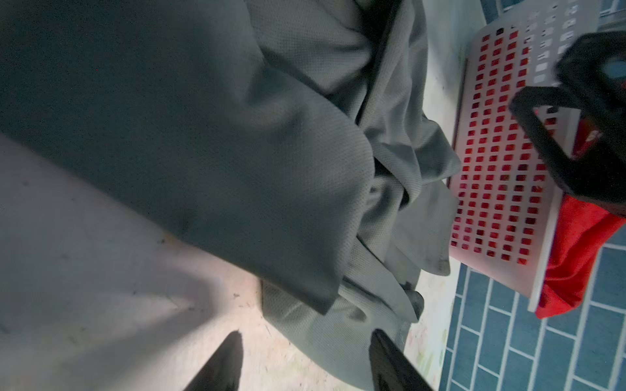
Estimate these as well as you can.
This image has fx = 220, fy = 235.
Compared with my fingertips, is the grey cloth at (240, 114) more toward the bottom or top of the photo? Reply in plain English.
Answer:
The grey cloth at (240, 114) is closer to the top edge than the fingertips.
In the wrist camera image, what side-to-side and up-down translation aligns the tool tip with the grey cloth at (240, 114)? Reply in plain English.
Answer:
Needs 1 inch to the left and 3 inches up to point at the grey cloth at (240, 114).
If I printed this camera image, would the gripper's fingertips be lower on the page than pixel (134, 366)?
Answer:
No.
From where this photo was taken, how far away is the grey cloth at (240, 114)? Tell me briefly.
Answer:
3 inches or so.
